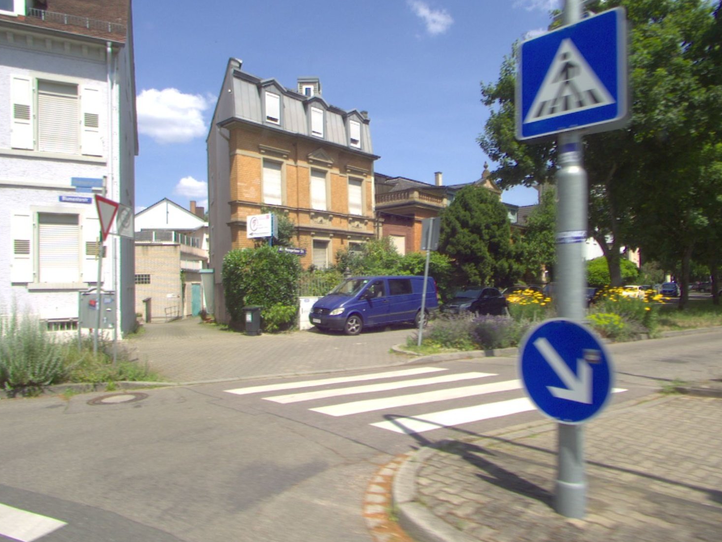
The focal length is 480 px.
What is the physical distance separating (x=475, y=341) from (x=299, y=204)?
1274cm

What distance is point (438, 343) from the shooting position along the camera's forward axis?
1123 centimetres

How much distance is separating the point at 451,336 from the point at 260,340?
18.4ft

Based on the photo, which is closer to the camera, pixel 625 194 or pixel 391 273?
pixel 625 194

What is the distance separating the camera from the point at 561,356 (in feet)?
35.0

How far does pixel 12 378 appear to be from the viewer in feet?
22.6

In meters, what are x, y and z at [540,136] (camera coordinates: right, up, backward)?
(1.07, 0.78, -2.91)

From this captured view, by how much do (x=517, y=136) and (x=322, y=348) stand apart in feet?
32.8

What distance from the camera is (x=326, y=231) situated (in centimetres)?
2268

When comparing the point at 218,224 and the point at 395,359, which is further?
the point at 218,224

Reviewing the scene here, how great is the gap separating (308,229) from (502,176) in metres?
8.61

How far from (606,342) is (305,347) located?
10296 millimetres

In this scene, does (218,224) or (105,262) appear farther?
(218,224)

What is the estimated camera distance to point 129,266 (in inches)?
740

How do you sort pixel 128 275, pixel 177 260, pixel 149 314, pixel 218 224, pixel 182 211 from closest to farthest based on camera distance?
pixel 128 275 < pixel 218 224 < pixel 149 314 < pixel 177 260 < pixel 182 211

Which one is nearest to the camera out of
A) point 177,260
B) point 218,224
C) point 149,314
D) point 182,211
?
point 218,224

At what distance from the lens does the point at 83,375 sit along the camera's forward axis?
7.49 metres

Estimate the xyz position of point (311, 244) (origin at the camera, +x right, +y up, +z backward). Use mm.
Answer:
(-2268, 1151, -22126)

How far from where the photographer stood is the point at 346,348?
12.3 metres

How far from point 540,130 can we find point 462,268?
24.0 m

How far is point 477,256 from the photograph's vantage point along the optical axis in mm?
26144

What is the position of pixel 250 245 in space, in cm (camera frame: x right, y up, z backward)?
(-455, 102, -1986)

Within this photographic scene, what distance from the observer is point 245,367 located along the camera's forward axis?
9541 millimetres
